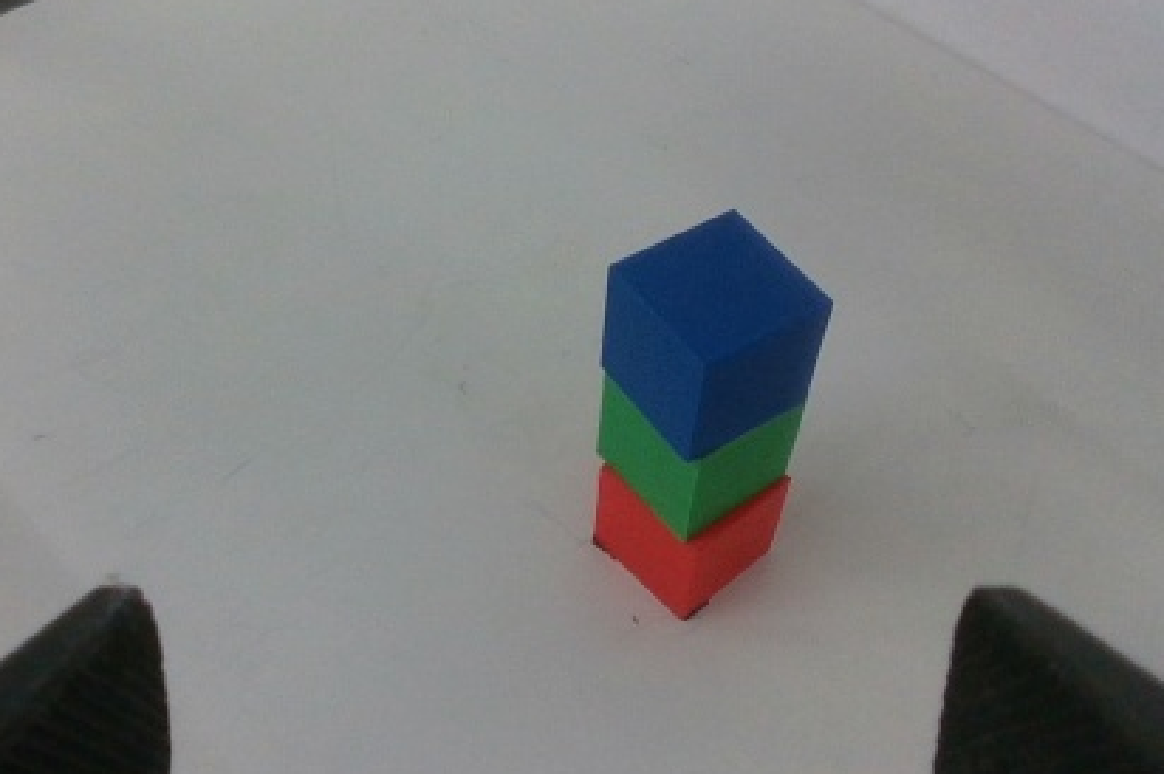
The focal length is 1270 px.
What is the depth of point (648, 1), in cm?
74.4
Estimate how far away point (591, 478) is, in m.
0.522
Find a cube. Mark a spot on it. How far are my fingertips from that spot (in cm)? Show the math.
Where the fingertips would meet: at (546, 698), depth ≈ 11.9 cm
Cube: at (716, 309), depth ≈ 38.0 cm
Forward = object depth - fingertip depth = 38.0 - 11.9 = 26.1 cm
Right of the fingertips ≈ 6.7 cm
Down from the fingertips ≈ -4.5 cm
Straight-line distance = √(forward² + right² + down²) = √(26.1² + 6.7² + (-4.5)²) = 27.3 cm
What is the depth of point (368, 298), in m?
0.588
